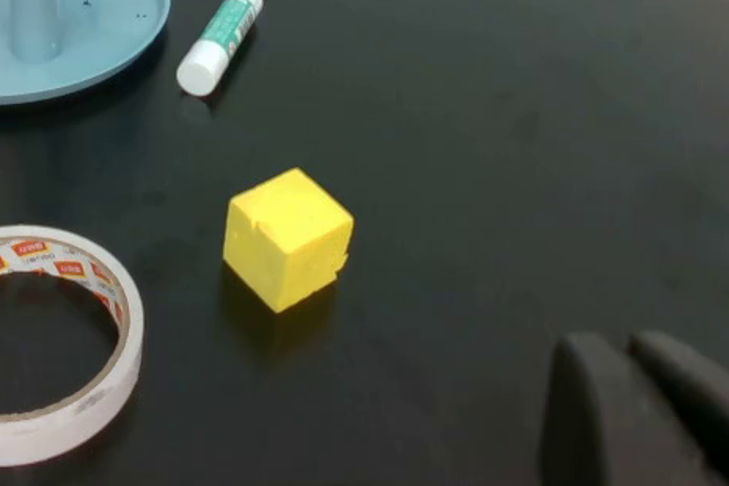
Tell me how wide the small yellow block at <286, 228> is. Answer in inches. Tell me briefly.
The width of the small yellow block at <286, 228> is 1.9 in.

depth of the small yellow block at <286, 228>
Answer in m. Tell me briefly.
In camera coordinates, the small yellow block at <286, 228> has a depth of 0.349 m.

